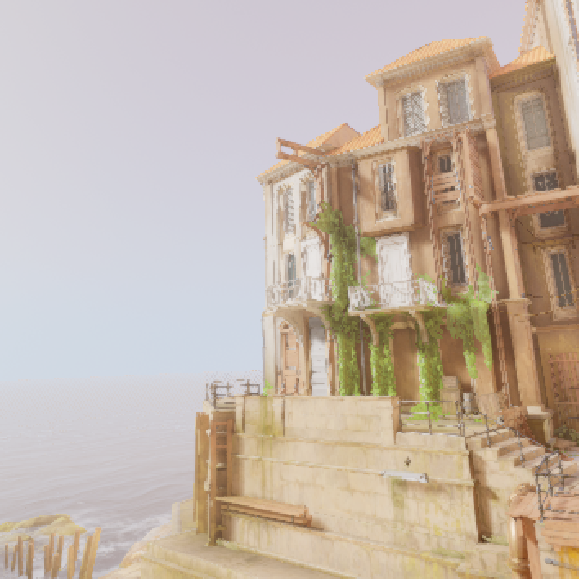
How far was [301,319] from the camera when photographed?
2844 cm

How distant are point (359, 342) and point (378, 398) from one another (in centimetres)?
675

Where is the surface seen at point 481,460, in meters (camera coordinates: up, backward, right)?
(-5.03, -16.75, 5.88)

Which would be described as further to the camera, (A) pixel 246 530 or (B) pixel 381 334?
(B) pixel 381 334

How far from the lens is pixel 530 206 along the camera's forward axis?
2259 centimetres

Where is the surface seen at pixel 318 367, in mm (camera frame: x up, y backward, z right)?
(-3713, -27595, 1521)

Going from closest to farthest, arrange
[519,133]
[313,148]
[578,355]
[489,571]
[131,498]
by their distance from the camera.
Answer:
[489,571] < [578,355] < [519,133] < [313,148] < [131,498]

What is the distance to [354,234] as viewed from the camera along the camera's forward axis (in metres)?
26.5

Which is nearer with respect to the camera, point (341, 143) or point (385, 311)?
point (385, 311)

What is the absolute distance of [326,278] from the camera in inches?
1028

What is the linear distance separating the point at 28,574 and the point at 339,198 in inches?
971

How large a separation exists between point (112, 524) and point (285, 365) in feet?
73.0

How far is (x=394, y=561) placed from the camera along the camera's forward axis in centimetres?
1806

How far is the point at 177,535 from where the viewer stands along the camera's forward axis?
25.0m

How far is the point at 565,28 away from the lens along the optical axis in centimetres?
2036

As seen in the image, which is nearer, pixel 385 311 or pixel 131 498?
pixel 385 311

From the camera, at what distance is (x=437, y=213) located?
79.6 feet

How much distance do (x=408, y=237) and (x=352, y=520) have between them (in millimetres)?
12058

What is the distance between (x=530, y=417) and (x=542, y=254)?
7.30m

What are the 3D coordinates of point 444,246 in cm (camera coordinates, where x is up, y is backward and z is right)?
(213, -2397, 720)

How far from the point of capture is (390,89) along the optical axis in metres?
25.9

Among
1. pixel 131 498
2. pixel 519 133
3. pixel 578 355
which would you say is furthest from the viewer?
pixel 131 498

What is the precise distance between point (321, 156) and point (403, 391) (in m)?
12.7
